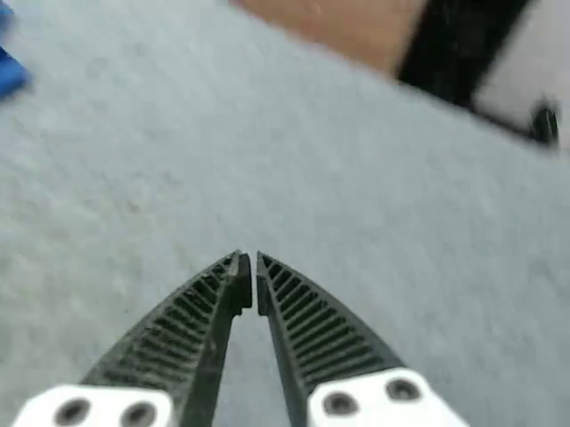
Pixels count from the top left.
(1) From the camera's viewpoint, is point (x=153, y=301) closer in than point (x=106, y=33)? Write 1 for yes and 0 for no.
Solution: 1
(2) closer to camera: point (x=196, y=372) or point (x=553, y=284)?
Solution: Point (x=196, y=372).
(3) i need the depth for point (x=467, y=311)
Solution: 25.7 centimeters.
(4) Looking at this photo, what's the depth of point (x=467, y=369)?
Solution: 23.3 centimeters.
